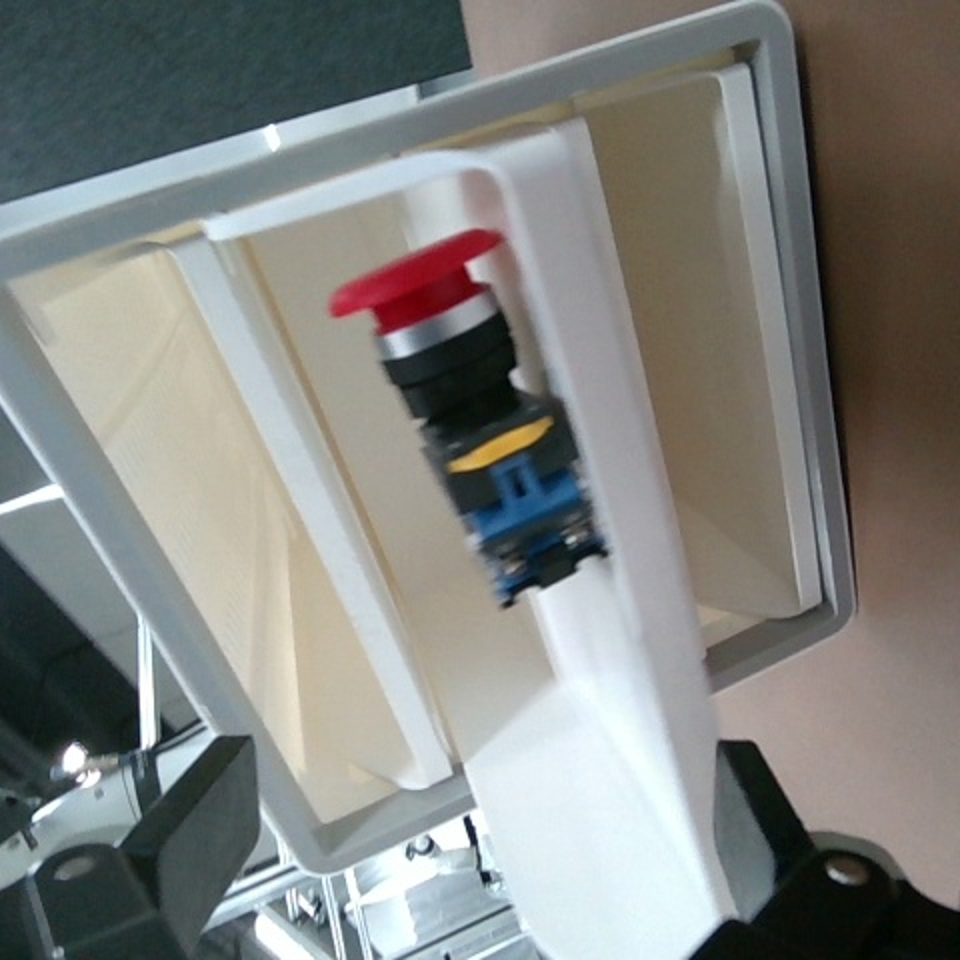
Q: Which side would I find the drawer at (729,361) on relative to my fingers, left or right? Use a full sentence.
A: Horizontally, the drawer at (729,361) is offset from the gripper to the right.
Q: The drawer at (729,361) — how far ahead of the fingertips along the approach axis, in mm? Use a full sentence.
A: The approach depth from the fingertips to the drawer at (729,361) is about 210 mm.
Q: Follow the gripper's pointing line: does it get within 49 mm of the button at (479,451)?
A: no
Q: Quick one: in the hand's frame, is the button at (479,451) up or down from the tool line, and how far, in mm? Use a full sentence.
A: The gripper's vertical error to the button at (479,451), expressed in its own frame, is 68 mm up.
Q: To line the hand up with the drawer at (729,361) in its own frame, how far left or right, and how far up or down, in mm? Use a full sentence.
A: To center the drawer at (729,361) on the tool axis, the gripper moves 101 mm right and 104 mm up.
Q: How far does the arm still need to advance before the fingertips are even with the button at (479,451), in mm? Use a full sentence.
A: Ignoring sideways offset, the button at (479,451) is ahead of the fingertips along the approach axis by 58 mm.
